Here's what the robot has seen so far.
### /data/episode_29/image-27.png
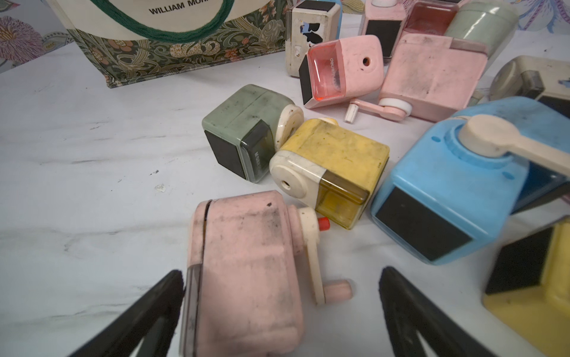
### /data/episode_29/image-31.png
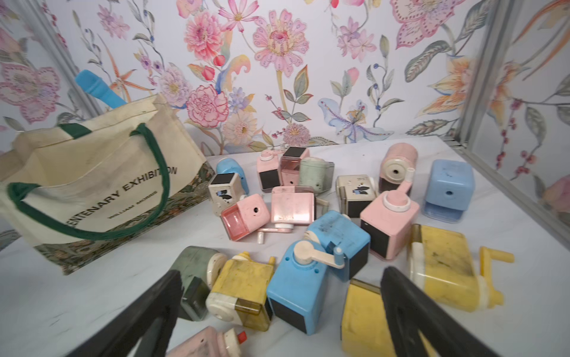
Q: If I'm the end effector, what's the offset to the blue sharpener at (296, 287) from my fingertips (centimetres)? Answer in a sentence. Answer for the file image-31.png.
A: To touch the blue sharpener at (296, 287), the robot must shift its gripper 1.9 cm right, 12.8 cm down and 8.8 cm forward.
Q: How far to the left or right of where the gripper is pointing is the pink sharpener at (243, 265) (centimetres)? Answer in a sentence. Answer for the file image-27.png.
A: To line the gripper up with the pink sharpener at (243, 265), it needs to move 1.9 cm left.
